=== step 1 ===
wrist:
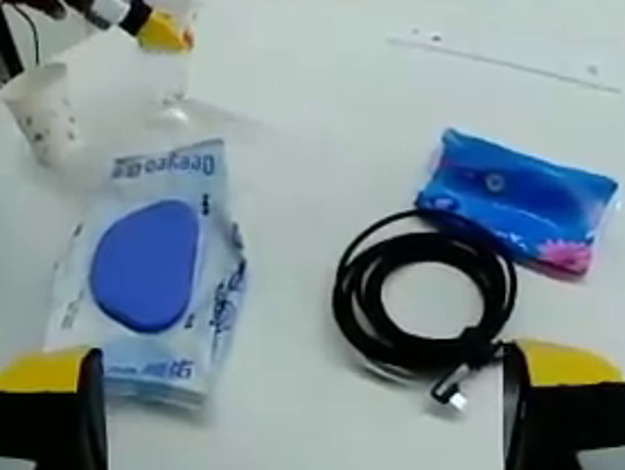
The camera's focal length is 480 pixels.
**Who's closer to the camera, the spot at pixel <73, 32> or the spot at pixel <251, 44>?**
the spot at pixel <251, 44>

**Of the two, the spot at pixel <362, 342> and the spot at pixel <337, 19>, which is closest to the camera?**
the spot at pixel <362, 342>

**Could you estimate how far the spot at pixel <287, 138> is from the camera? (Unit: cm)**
40.1 cm

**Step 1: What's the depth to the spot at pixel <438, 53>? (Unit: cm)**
49.9 cm

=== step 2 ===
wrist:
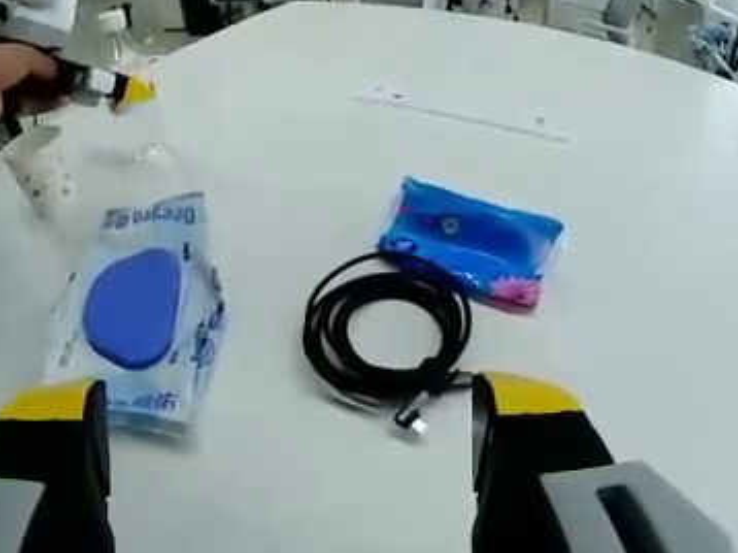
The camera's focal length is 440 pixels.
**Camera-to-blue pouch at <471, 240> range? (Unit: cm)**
32.1 cm

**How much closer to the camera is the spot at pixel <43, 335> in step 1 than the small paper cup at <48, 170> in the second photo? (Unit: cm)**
5.5 cm

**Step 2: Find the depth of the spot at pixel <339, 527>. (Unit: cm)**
19.6 cm

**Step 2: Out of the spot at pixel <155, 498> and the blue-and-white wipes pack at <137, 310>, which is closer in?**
the spot at pixel <155, 498>

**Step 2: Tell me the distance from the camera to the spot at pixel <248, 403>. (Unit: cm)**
24.3 cm

